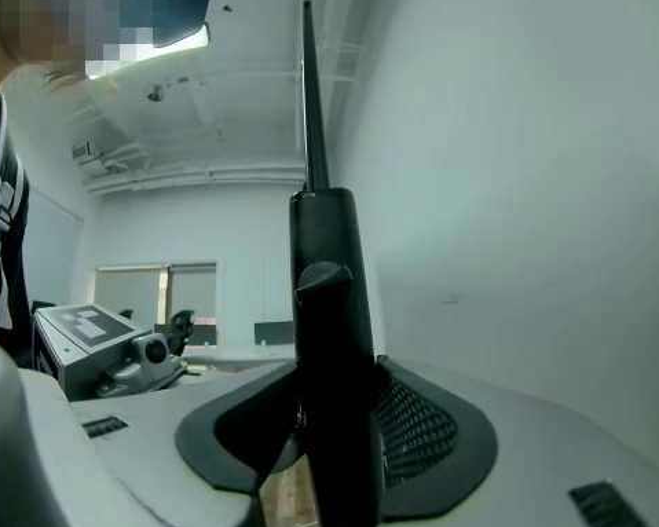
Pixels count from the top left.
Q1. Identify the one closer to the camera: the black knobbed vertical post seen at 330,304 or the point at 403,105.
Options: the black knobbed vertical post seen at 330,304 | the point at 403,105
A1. the black knobbed vertical post seen at 330,304

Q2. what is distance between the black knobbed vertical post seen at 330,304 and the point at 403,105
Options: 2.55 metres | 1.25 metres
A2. 1.25 metres

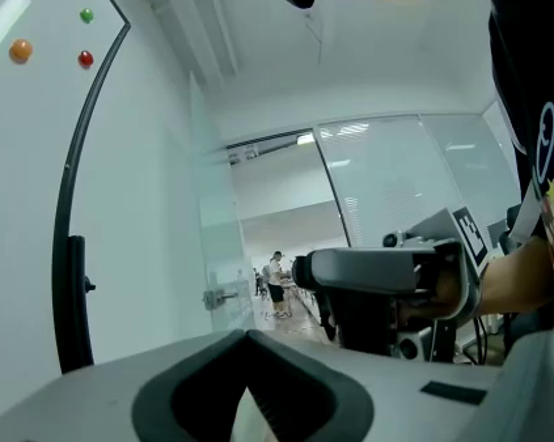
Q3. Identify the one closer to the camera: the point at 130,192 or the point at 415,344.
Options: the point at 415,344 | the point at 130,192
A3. the point at 415,344

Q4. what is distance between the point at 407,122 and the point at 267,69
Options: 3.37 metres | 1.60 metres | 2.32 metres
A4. 1.60 metres

